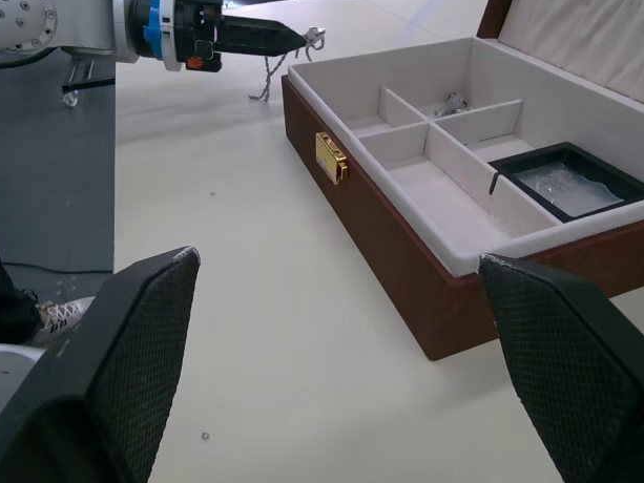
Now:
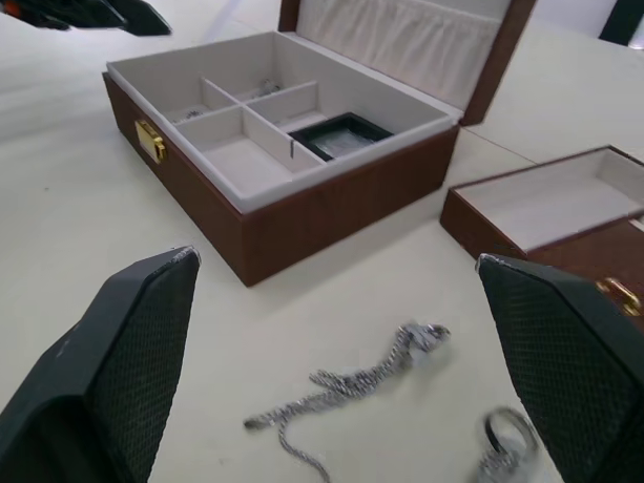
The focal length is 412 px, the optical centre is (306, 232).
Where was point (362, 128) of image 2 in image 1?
[586, 166]
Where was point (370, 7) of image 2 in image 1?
[623, 8]
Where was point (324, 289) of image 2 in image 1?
hidden
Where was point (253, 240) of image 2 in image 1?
[456, 310]
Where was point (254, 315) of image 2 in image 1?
[439, 403]
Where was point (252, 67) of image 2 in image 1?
[440, 78]
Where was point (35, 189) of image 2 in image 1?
[202, 192]
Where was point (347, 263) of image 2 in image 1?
hidden
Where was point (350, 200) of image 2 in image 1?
[588, 270]
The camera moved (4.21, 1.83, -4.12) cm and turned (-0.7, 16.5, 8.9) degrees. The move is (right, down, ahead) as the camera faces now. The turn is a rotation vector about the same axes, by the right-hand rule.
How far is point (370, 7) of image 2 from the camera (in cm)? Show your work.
In image 1: (623, 8)
Lens distortion: too large to triangulate
Depth: about 33.0 cm
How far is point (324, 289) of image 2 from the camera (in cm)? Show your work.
In image 1: hidden, so can't triangulate
Depth: about 23.2 cm
